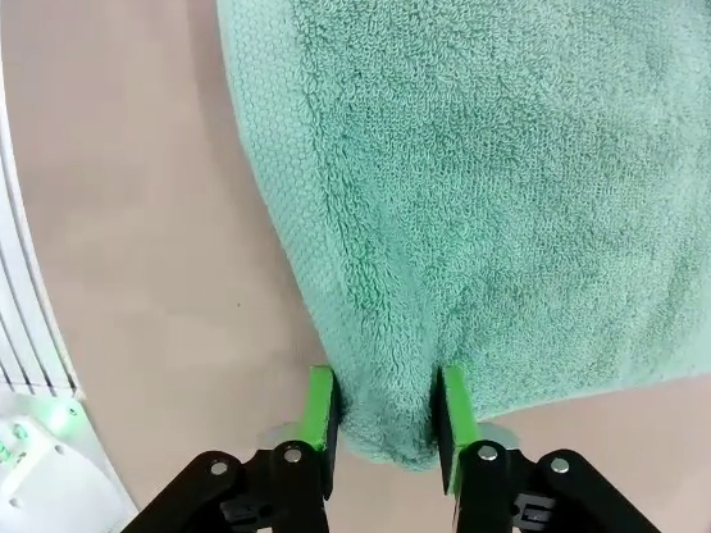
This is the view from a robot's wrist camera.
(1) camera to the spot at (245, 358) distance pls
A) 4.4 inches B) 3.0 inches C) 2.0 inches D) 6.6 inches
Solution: D
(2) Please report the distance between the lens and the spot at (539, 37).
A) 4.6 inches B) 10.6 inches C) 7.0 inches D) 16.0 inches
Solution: A
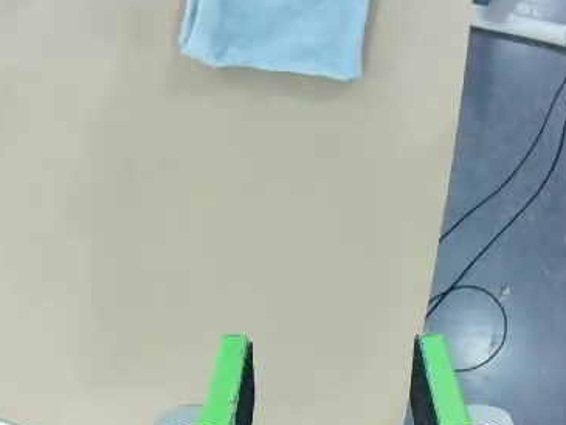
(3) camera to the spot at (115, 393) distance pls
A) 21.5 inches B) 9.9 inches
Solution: A
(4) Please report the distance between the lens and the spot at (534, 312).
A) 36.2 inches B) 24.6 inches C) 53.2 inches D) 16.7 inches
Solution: C
